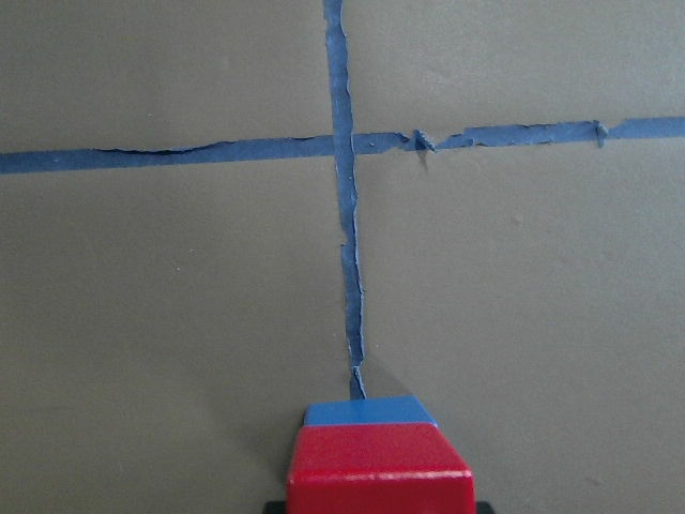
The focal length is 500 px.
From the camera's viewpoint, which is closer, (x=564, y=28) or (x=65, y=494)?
(x=65, y=494)

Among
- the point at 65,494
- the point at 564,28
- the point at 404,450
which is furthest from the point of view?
the point at 564,28

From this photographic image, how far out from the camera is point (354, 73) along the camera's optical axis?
0.240 m

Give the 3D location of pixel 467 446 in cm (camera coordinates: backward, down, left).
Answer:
(-23.1, 8.6, -5.8)

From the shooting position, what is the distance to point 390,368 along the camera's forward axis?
23.2 cm

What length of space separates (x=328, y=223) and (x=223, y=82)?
0.084 meters

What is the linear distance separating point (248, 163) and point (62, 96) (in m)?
0.093

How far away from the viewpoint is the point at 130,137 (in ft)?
0.769

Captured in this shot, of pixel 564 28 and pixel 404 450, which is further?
pixel 564 28

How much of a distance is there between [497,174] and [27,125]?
224mm

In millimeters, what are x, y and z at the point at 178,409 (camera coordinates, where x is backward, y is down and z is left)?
(-228, 68, 75)

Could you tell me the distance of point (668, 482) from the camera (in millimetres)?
233

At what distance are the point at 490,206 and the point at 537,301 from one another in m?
0.050

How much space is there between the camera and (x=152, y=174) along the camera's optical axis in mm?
234

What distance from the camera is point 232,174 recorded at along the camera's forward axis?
23.5 centimetres

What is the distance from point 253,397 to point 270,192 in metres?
0.096

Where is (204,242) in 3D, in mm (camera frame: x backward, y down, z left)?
(-233, -8, 64)

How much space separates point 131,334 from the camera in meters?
0.229

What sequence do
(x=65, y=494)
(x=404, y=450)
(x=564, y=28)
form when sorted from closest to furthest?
(x=404, y=450)
(x=65, y=494)
(x=564, y=28)

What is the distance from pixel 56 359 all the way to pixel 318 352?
0.393 feet

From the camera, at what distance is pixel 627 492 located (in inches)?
9.14

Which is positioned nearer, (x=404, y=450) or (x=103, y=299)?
(x=404, y=450)

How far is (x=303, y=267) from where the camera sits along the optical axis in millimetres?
234
